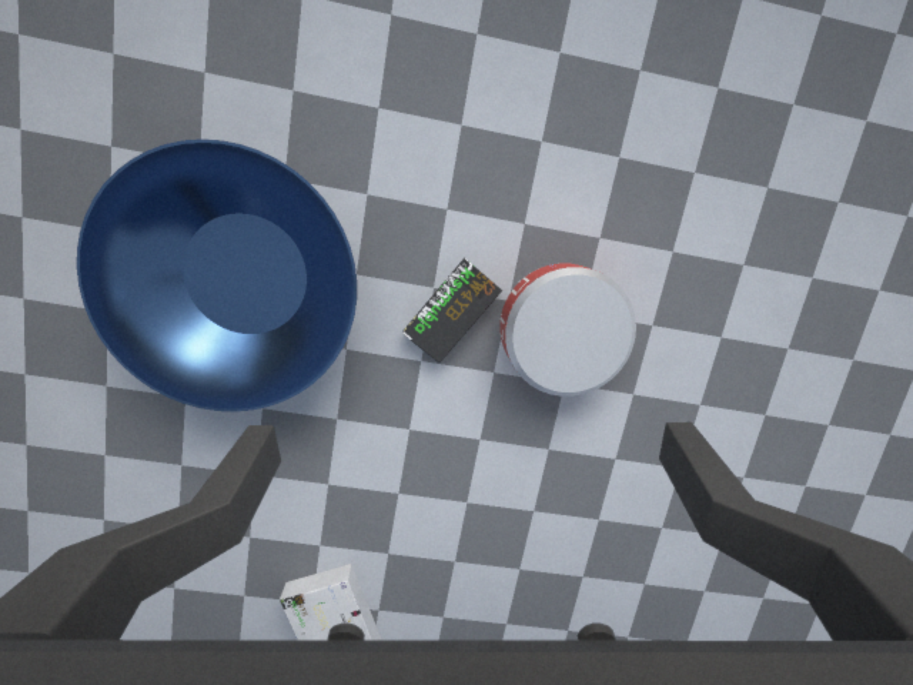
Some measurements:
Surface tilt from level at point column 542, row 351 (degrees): 0°
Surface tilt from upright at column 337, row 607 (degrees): 90°
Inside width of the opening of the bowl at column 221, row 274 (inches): 6.0 inches
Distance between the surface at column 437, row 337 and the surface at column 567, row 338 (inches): 3.3 inches
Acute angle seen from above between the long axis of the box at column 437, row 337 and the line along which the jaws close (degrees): 49°
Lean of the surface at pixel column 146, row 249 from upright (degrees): 50°
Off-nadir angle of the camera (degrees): 15°
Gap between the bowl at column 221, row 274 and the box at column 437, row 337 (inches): 1.6 inches
